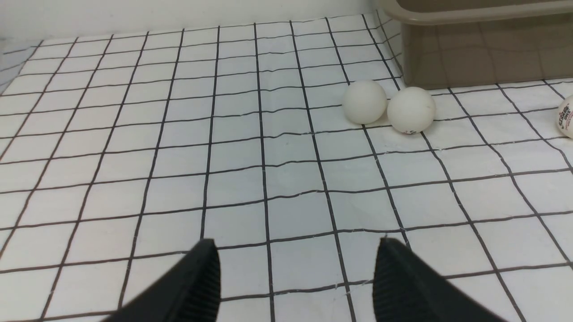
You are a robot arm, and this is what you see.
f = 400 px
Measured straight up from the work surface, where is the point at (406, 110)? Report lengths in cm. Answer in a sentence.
Its height is 2.7 cm.

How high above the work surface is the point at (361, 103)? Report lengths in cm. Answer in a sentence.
Its height is 2.4 cm.

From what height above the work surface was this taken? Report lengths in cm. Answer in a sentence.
It's 23.5 cm up.

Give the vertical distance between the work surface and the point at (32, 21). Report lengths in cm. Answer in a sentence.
Its height is 2.6 cm.

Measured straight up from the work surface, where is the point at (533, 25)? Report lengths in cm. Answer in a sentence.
It's 7.2 cm up.

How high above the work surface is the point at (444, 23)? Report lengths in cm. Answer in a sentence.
It's 8.7 cm up.

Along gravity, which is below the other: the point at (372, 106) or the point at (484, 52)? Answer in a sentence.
The point at (372, 106) is lower.

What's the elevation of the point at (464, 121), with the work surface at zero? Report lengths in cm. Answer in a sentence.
It's 0.0 cm up.

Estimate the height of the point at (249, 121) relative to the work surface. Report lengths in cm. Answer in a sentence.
Its height is 0.0 cm.

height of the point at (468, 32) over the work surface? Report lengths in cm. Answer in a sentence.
It's 7.1 cm up.

